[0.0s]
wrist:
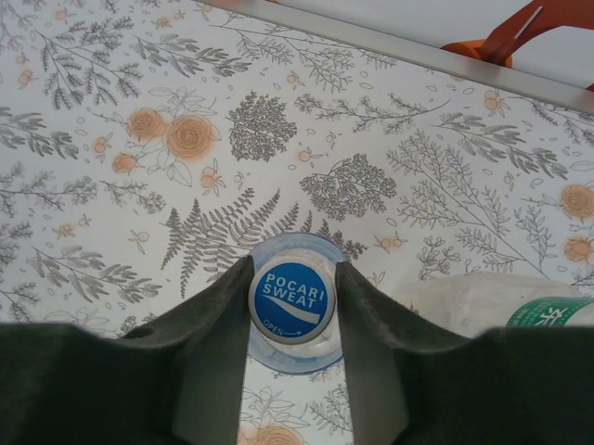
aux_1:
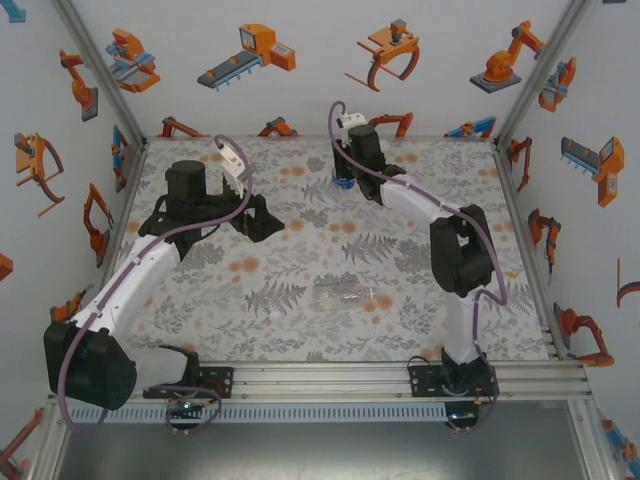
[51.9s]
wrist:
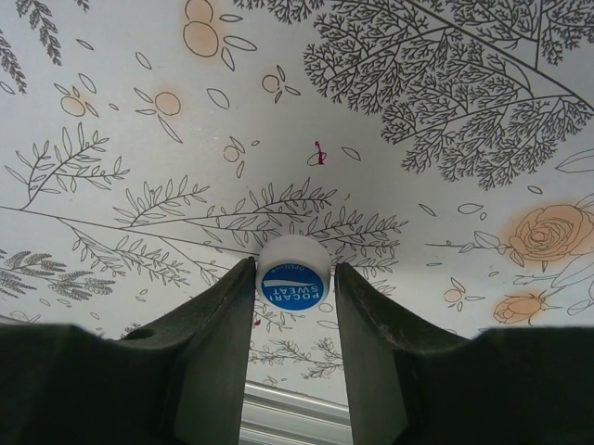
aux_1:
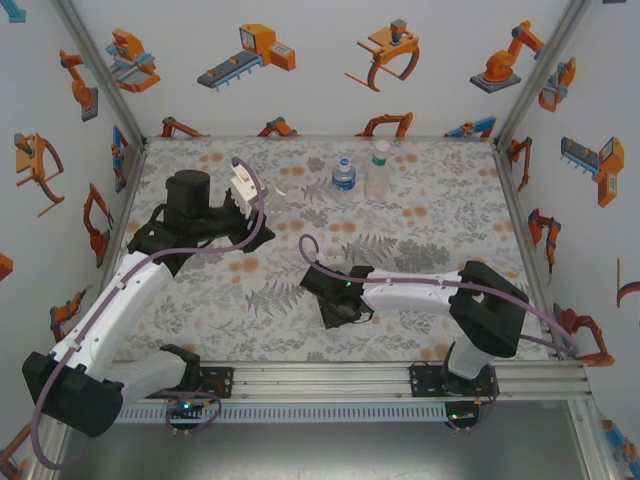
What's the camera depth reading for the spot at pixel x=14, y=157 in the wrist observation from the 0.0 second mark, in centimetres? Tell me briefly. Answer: Somewhere near 30.6cm.
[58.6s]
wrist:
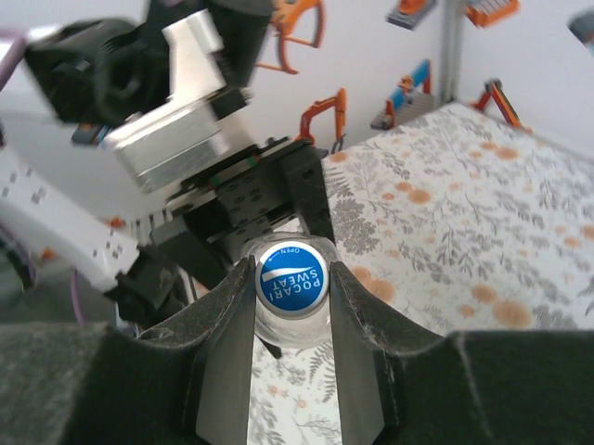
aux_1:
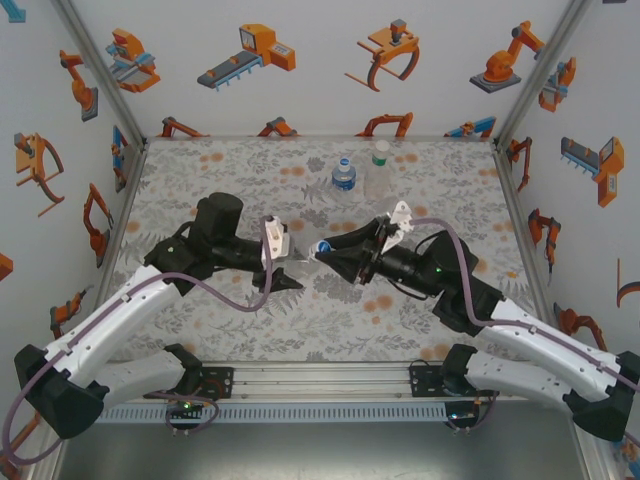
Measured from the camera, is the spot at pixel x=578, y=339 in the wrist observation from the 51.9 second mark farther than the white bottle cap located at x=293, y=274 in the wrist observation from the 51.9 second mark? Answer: No
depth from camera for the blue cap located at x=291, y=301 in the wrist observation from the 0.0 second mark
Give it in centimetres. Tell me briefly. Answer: 12.2cm, roughly.
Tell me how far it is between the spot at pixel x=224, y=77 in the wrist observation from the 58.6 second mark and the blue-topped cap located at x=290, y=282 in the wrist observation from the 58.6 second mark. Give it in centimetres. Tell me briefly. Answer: It's about 9.3cm.
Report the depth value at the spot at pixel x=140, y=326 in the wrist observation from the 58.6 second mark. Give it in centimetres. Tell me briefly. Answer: Somewhere near 50.0cm.
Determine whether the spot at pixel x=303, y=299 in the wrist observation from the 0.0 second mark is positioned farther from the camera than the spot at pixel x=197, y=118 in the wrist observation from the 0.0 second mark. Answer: No
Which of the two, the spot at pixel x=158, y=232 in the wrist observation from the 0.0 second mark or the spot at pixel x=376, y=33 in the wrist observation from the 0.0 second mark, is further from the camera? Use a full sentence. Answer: My answer is the spot at pixel x=376, y=33 in the wrist observation from the 0.0 second mark.
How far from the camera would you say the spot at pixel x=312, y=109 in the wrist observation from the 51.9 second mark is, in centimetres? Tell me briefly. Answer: Looks like 11.9cm.
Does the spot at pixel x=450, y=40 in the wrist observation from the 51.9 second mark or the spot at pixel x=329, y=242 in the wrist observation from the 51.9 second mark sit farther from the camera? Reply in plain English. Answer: The spot at pixel x=329, y=242 in the wrist observation from the 51.9 second mark, by depth.
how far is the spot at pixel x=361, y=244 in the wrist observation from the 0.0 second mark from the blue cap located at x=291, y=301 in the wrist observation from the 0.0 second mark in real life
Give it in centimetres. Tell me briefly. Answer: Somewhere around 17.0cm.
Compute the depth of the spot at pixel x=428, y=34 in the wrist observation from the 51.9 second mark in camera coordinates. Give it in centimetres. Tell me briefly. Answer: It's roughly 10.5cm from the lens.
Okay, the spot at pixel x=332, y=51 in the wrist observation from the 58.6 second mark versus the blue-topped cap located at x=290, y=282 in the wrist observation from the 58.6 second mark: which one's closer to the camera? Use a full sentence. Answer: The blue-topped cap located at x=290, y=282 in the wrist observation from the 58.6 second mark is nearer the lens.
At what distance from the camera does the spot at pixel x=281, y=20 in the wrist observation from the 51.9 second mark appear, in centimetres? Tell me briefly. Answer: Depth: 10.6cm.
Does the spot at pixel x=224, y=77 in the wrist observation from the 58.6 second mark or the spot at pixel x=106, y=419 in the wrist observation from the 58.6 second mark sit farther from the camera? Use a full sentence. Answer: It would be the spot at pixel x=224, y=77 in the wrist observation from the 58.6 second mark.
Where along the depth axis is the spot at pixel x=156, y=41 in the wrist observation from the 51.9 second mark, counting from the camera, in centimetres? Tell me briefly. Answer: Looks like 11.2cm.
